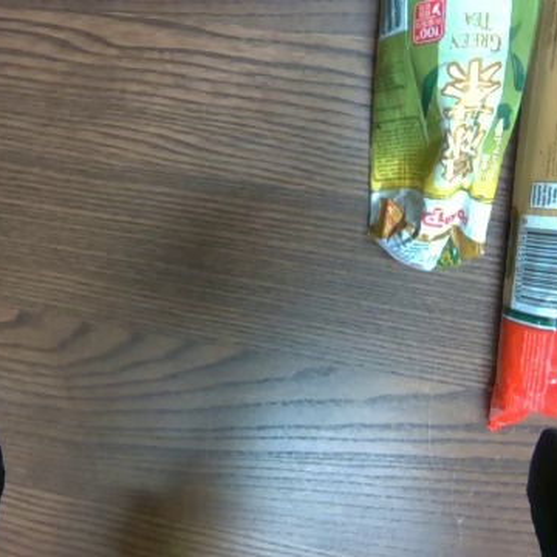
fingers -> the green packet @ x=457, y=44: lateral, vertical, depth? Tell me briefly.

Should be 7.5cm right, 7.0cm up and 13.5cm forward.

